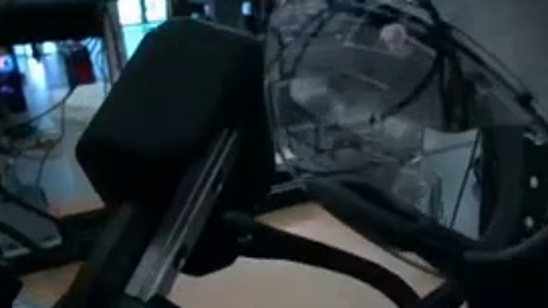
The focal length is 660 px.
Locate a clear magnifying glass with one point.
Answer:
(450, 63)

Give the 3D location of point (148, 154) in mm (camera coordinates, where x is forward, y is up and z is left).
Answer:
(138, 0, 26)

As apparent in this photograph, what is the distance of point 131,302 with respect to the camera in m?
0.131

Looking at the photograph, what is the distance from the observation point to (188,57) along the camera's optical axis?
0.145 m

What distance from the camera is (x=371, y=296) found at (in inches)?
19.46

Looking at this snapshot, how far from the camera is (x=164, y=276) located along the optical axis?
0.138 metres

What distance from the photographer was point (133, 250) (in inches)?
5.47

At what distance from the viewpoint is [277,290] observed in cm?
51.9

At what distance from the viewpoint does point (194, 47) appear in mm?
145

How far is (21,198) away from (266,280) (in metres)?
0.288

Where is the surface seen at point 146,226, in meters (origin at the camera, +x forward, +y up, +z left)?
(0.143, -0.016, 0.027)

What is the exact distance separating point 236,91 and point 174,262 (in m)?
0.039

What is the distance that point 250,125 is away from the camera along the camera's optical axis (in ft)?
0.502

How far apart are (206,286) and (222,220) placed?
1.255 feet

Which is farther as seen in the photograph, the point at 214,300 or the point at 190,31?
the point at 214,300

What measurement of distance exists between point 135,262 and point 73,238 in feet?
1.646
